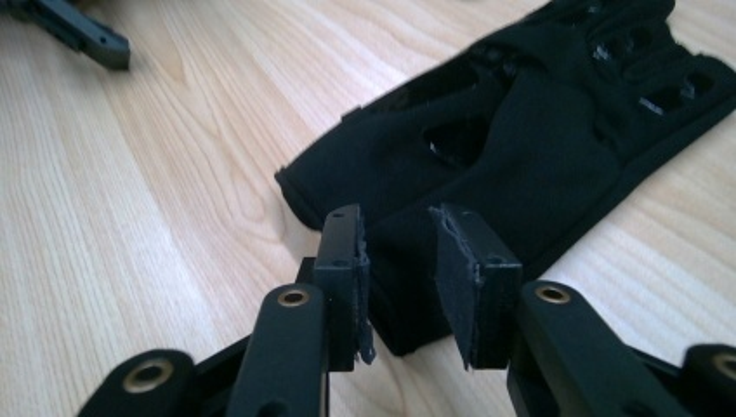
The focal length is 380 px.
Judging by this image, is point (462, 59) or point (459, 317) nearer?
point (459, 317)

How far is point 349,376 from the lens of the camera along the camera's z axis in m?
0.12

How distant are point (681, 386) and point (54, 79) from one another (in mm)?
290

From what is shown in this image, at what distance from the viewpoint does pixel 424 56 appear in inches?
7.65

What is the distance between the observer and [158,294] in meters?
0.14

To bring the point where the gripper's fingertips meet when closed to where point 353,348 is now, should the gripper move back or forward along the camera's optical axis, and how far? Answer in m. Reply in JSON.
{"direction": "back", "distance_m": 0.039}

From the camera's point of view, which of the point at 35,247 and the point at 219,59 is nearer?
the point at 35,247

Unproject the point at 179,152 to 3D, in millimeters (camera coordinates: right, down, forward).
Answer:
(-88, -26, 176)

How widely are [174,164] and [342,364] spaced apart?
139 mm

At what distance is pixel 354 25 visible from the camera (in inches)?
8.32

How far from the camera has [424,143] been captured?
0.15 meters

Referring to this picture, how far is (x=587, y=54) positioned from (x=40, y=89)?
0.921ft

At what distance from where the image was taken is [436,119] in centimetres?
15.4

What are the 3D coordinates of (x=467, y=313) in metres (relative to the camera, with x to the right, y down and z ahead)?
(0.020, 0.021, 0.074)

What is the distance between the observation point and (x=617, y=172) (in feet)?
0.47

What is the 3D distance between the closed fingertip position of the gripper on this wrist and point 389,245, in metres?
0.008

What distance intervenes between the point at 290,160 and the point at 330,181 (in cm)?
3.5

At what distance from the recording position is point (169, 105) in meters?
0.19

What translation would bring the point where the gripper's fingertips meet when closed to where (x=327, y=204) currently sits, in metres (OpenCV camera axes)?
(-0.023, -0.008, 0.025)

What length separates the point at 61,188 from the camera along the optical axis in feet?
0.56

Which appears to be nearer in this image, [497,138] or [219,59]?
[497,138]

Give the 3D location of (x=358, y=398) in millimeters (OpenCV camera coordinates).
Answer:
(-3, 60, 119)

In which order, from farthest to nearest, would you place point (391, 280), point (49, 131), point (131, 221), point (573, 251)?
point (49, 131)
point (131, 221)
point (573, 251)
point (391, 280)

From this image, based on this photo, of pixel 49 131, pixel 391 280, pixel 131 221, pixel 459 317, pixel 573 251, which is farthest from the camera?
pixel 49 131

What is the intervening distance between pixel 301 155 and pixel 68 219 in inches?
4.17

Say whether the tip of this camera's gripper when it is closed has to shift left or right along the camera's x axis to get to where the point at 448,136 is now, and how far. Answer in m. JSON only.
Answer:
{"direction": "right", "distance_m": 0.024}

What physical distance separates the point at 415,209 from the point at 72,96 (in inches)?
7.92
